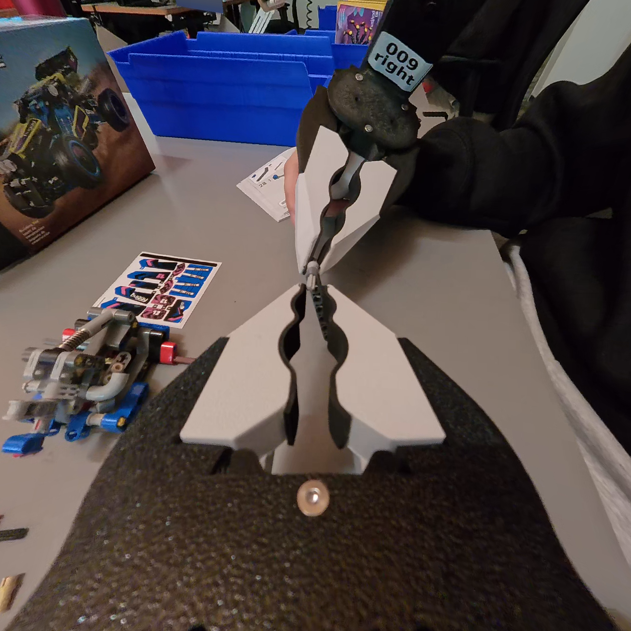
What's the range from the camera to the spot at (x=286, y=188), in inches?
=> 8.8 inches
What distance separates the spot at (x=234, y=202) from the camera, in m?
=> 0.325 metres
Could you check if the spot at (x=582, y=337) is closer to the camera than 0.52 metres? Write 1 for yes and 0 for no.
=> 1
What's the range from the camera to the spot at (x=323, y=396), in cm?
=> 17.8 centimetres
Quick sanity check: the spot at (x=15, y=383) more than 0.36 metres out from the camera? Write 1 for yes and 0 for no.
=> 0
